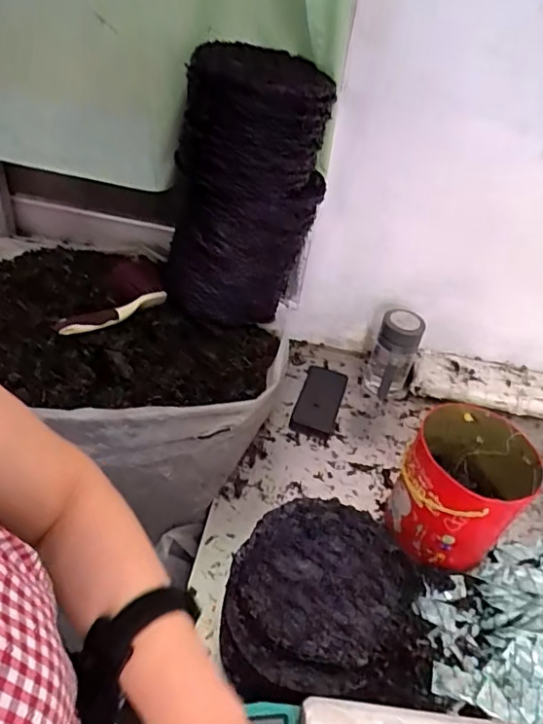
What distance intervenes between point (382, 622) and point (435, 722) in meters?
0.138

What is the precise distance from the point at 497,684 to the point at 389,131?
92.9 cm

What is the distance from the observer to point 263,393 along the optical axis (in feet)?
2.742

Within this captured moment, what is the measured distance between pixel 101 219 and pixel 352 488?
2.326 ft

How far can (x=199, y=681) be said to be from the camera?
33.9cm

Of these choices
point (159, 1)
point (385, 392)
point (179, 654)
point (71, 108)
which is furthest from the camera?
point (385, 392)

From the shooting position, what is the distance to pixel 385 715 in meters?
0.491

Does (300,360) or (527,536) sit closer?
(527,536)

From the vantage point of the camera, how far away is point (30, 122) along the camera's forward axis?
35.96 inches

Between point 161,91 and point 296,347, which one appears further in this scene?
point 296,347

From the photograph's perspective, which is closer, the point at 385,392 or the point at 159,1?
the point at 159,1

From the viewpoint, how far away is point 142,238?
107.9cm

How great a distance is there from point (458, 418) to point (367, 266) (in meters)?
0.393

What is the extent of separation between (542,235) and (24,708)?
37.93 inches

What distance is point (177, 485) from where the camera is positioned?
0.780 m

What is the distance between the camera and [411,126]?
40.11 inches

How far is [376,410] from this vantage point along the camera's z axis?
39.64 inches

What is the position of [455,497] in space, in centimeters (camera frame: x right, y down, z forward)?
(23.3, 17.1, 69.2)

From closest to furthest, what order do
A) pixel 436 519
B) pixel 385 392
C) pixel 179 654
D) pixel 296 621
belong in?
1. pixel 179 654
2. pixel 296 621
3. pixel 436 519
4. pixel 385 392

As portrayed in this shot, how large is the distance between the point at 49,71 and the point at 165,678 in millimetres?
888

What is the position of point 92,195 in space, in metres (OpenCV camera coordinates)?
(-0.353, -0.330, 1.083)

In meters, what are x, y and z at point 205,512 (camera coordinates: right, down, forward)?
(-0.100, 0.228, 0.831)

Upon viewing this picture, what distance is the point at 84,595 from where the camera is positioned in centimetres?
36.9
